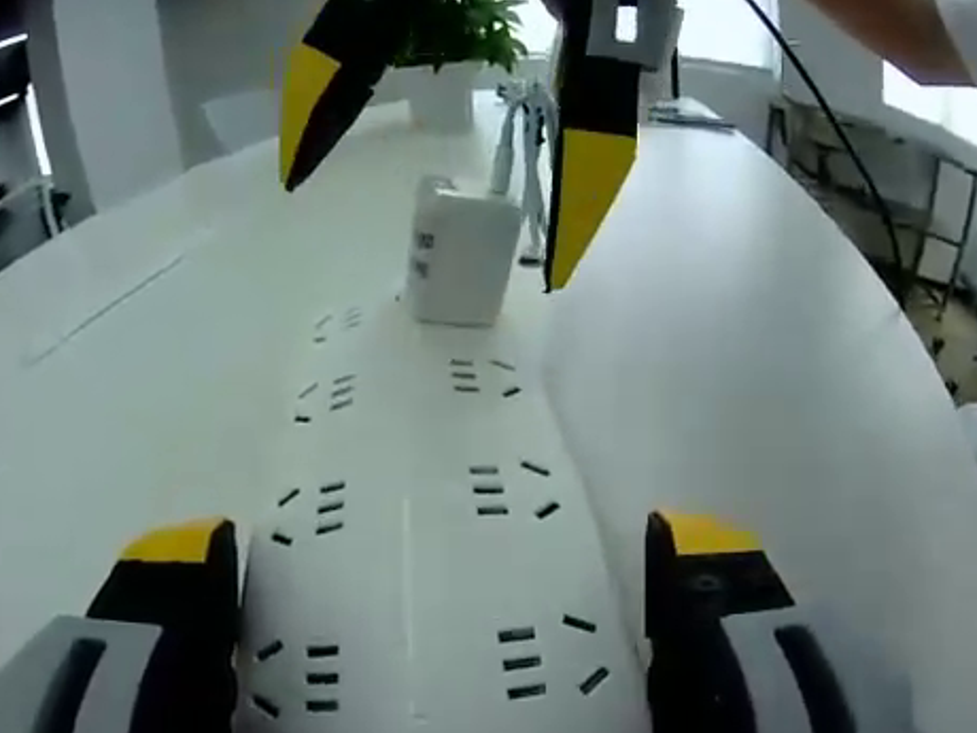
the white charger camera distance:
16 centimetres
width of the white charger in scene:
4 centimetres
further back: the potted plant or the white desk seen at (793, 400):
The potted plant
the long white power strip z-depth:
11 centimetres
